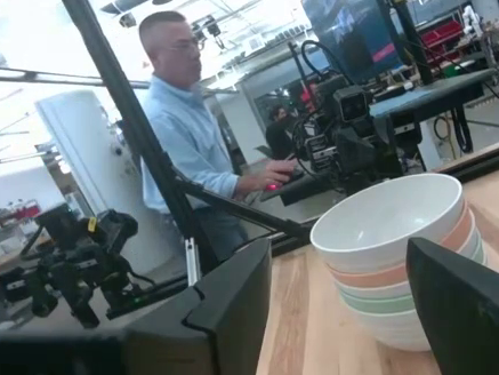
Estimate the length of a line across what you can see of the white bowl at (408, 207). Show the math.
Real size ≈ 14.0 cm
Opposite edges: (323, 255), (461, 186)
Size in the image = √((461 - 323)² + (255 - 186)²) = 154 px
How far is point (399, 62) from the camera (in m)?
1.00
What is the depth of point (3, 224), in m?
3.60
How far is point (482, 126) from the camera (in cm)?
470.0
